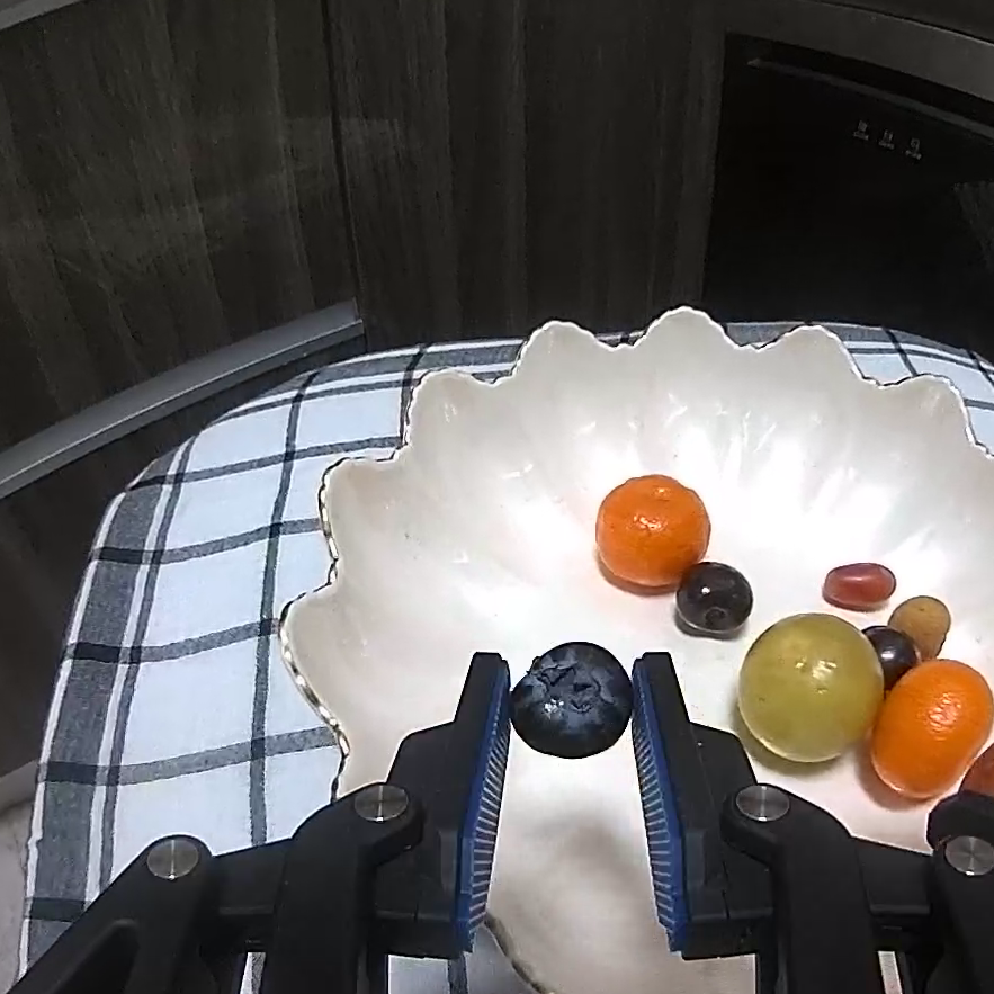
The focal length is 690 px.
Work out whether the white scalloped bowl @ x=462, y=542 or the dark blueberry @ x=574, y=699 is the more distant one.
the white scalloped bowl
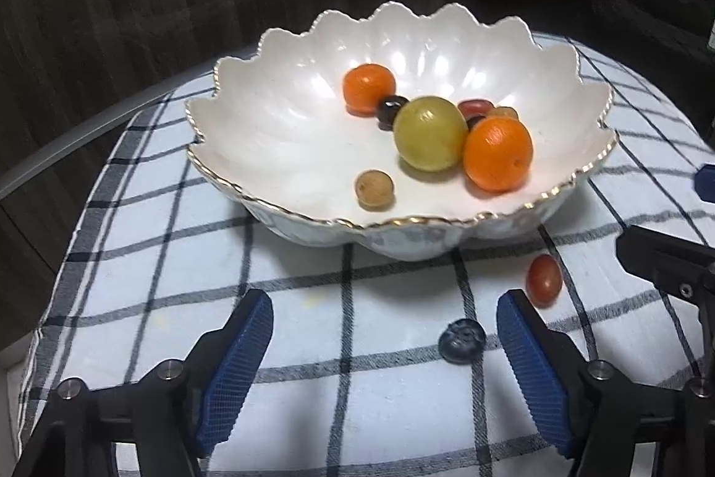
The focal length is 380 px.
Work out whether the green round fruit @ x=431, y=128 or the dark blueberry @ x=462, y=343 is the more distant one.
the green round fruit
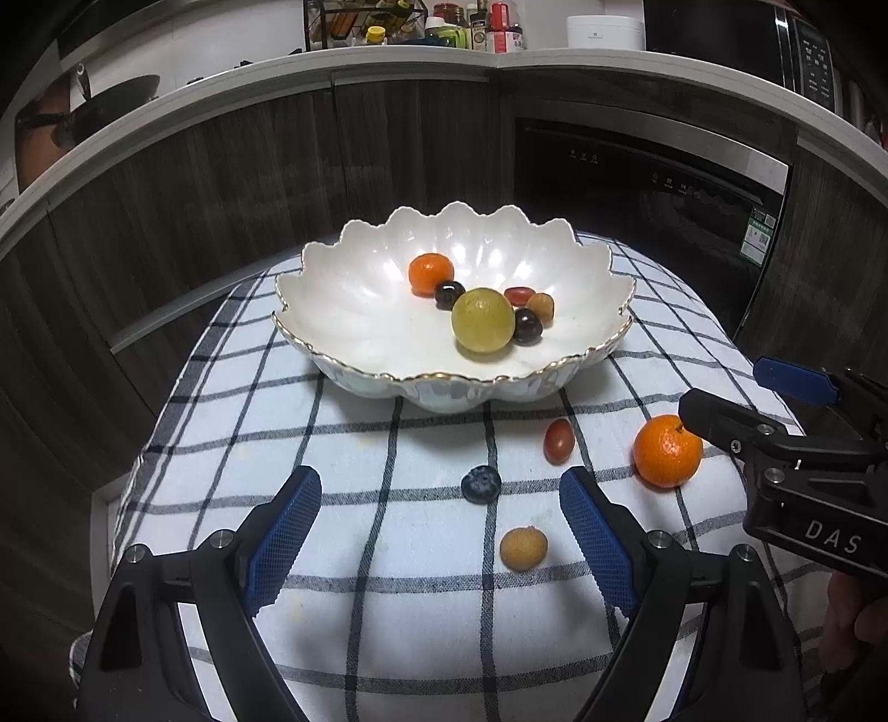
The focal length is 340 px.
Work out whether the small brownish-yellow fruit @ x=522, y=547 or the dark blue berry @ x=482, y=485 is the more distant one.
the dark blue berry
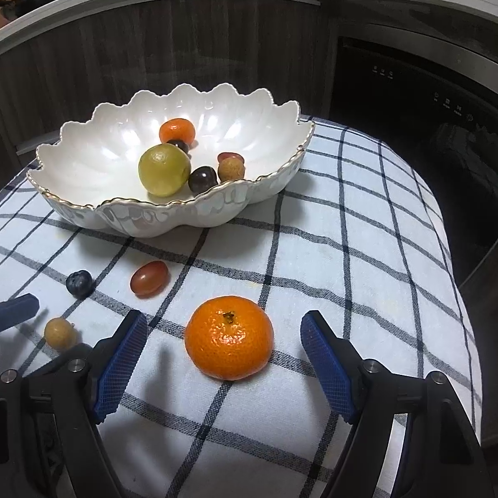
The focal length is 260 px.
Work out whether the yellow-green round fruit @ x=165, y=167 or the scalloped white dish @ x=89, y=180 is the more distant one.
the scalloped white dish
